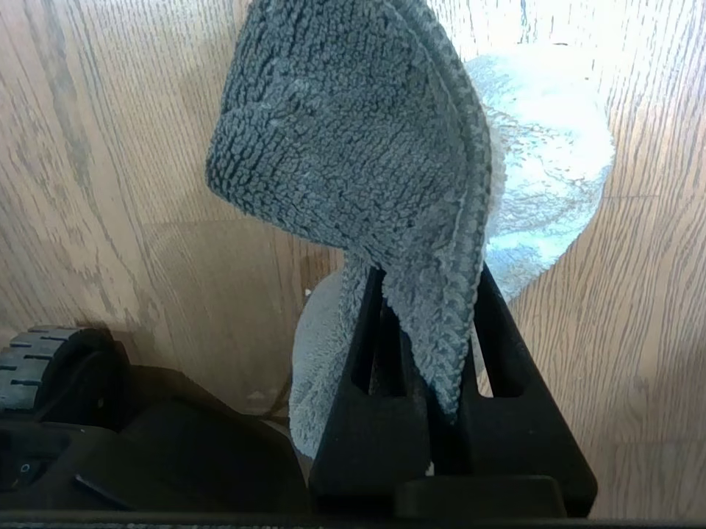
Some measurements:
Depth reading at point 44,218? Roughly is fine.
51cm

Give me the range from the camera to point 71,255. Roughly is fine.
53cm

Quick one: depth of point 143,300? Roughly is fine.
54cm

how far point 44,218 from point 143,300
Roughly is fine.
13cm

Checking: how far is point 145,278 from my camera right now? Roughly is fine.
53cm

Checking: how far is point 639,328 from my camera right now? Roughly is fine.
51cm

